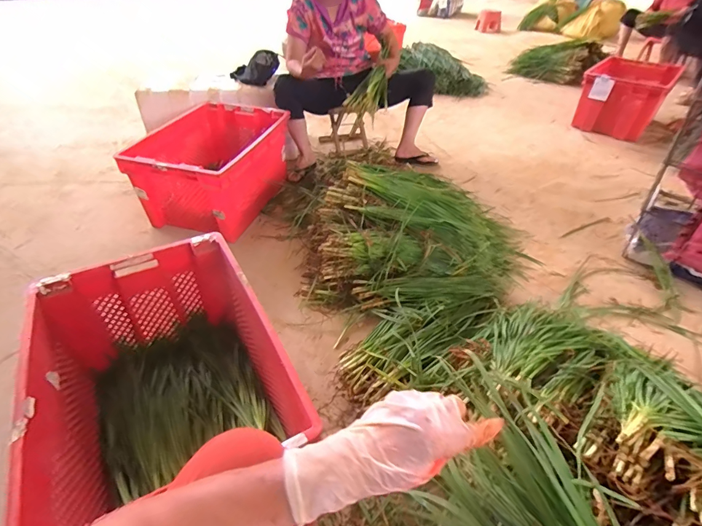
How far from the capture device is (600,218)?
159.2cm

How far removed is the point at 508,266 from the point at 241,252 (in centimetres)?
95.9

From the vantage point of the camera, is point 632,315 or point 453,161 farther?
point 453,161

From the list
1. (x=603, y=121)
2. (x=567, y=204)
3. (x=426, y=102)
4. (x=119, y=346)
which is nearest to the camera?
(x=119, y=346)

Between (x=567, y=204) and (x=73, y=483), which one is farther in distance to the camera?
(x=567, y=204)

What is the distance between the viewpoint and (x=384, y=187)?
128.1 cm

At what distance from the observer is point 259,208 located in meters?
1.600

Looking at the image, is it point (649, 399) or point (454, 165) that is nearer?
point (649, 399)

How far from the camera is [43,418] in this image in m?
0.667

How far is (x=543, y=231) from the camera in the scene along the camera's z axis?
1.521 metres

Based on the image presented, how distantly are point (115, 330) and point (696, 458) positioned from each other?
1.222m

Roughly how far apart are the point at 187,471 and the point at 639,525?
0.660m

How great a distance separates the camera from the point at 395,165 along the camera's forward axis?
1.936 metres

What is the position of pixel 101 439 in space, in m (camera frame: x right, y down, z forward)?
(-0.574, 0.405, 0.867)

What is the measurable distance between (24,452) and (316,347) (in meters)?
0.664

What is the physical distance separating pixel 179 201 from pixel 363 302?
32.10 inches

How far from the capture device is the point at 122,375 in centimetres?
100.9

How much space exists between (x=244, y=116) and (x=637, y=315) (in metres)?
1.673

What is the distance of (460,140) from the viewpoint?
7.347 ft

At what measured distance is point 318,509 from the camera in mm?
349

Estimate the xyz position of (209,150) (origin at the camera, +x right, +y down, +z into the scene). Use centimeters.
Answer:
(-63.8, -50.8, 171.2)

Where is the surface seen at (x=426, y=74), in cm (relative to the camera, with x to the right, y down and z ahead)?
(35.4, -88.5, 179.7)

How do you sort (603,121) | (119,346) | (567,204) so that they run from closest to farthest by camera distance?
(119,346), (567,204), (603,121)
